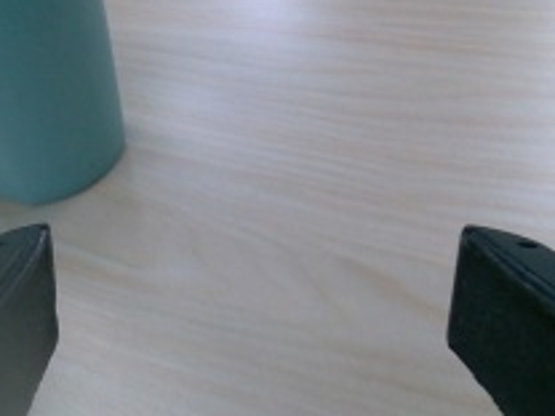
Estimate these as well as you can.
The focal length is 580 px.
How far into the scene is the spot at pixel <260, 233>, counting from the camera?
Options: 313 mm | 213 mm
213 mm

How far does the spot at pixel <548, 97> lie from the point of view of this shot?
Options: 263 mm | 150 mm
263 mm

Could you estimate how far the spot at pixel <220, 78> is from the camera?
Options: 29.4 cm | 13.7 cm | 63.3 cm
29.4 cm

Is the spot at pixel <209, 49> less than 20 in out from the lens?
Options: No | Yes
Yes

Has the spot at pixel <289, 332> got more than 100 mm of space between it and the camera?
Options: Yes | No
Yes

